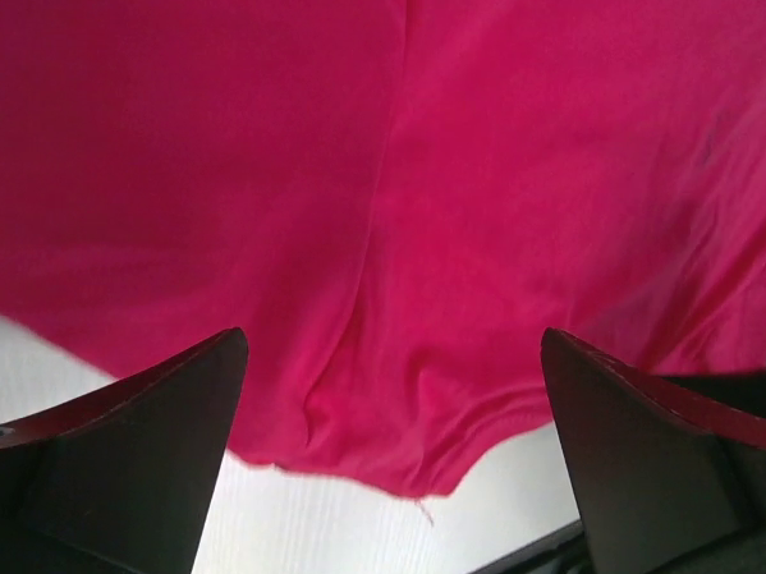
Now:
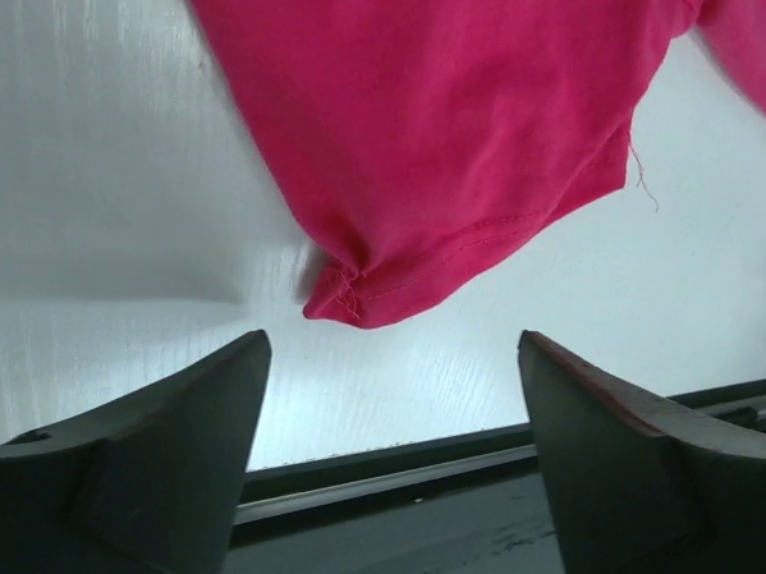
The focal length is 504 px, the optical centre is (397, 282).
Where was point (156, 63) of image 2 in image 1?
out of view
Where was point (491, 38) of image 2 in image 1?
hidden
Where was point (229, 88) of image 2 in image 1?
out of view
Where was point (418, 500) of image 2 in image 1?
out of view
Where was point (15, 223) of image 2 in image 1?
out of view
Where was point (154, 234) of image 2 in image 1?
out of view
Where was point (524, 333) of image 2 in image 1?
on the gripper
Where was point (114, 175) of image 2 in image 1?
out of view
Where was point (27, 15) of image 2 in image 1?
out of view
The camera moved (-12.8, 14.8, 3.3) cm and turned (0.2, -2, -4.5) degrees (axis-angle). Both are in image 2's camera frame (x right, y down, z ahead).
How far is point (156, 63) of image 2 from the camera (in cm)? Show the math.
Match in image 1: out of view, so can't triangulate
Depth ≈ 11.8 cm
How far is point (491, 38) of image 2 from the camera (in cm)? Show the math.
Match in image 1: hidden, so can't triangulate
Depth ≈ 15.5 cm
